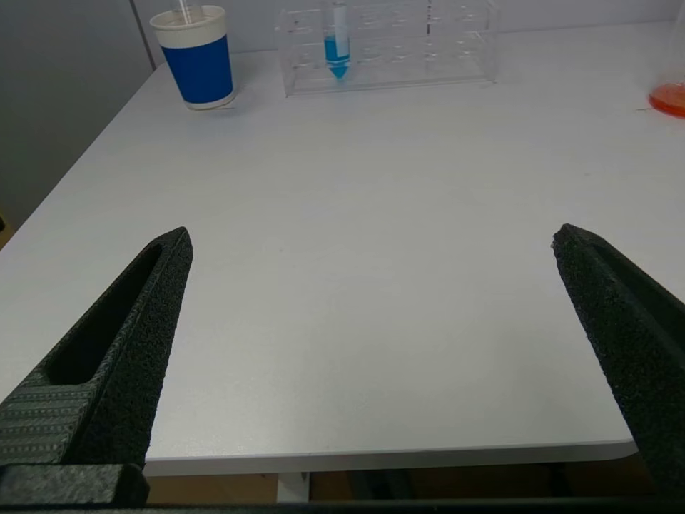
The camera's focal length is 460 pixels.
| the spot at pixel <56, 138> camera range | 83.7 cm |
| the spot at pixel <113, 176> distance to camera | 42.2 cm |
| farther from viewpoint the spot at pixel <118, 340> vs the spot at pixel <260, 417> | the spot at pixel <260, 417> |
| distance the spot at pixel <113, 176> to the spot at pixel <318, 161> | 19.0 cm |
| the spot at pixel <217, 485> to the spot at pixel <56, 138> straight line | 81.4 cm |
